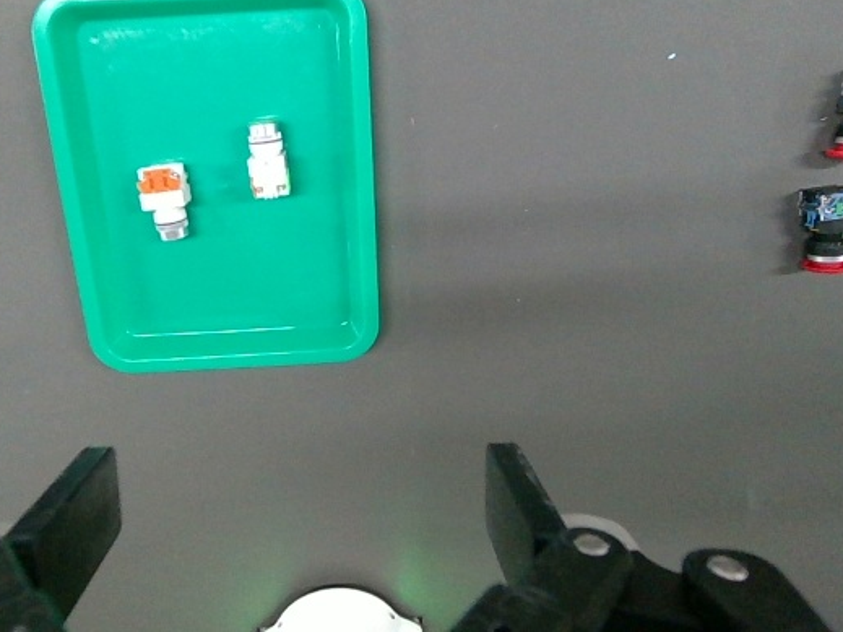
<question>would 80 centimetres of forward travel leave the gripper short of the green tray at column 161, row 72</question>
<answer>No.</answer>
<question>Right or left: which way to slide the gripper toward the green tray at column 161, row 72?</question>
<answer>Measured against the claw, the green tray at column 161, row 72 lies left.</answer>
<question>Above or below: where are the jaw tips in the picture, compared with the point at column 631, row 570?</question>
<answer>In the picture, the jaw tips are above the point at column 631, row 570.</answer>
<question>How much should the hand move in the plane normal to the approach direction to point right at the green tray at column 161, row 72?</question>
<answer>Aligning the claw with the green tray at column 161, row 72 in the tool frame takes 14.4 centimetres to the left and 17.8 centimetres up.</answer>
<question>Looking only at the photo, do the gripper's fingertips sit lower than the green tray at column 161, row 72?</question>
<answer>Yes.</answer>
